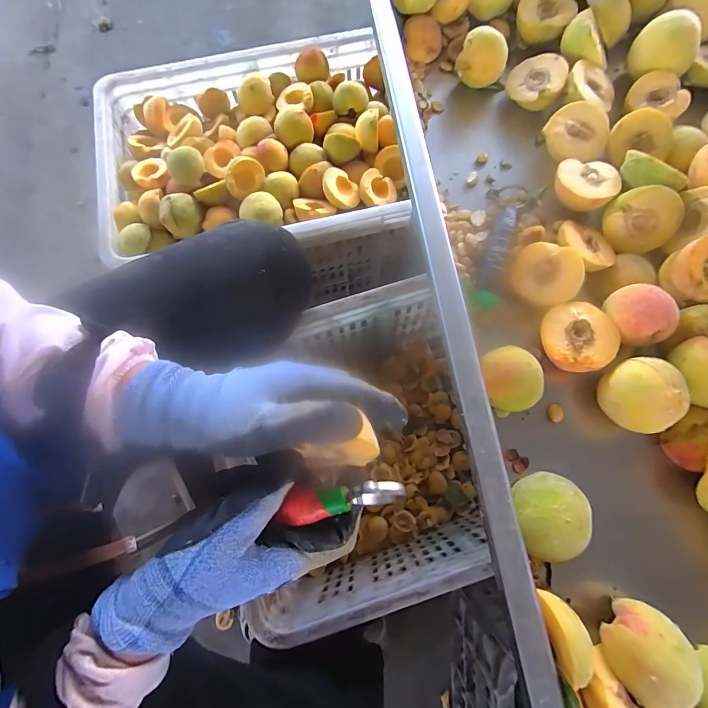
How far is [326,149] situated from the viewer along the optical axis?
61.2cm

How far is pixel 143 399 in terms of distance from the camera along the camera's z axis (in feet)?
0.767

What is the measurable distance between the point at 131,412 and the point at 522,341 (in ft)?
1.040

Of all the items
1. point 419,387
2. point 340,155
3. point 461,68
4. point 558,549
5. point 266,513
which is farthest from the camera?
point 419,387

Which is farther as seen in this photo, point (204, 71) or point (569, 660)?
point (204, 71)

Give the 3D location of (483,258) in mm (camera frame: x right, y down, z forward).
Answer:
(122, -90, 362)

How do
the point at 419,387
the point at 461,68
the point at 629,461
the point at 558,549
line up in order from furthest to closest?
1. the point at 419,387
2. the point at 461,68
3. the point at 629,461
4. the point at 558,549

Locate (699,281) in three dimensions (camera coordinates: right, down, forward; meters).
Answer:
(0.286, -0.060, 0.318)

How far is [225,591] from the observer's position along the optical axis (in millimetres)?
221

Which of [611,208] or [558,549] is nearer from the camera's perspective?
[558,549]

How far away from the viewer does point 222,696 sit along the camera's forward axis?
314 mm

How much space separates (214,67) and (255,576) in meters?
0.772

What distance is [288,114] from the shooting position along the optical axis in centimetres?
61.6

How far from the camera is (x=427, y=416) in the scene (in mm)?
732

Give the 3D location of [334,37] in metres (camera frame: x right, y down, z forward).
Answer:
(-0.033, -0.536, 0.650)

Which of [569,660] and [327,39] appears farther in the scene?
[327,39]

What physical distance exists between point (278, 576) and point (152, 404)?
12.8 centimetres

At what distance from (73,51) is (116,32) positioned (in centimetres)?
13.6

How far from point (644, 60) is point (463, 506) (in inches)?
25.54

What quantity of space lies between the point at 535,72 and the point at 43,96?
124.6 centimetres

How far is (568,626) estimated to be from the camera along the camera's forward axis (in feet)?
0.846

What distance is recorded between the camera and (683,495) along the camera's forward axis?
33.2 centimetres

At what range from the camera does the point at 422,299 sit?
560 mm
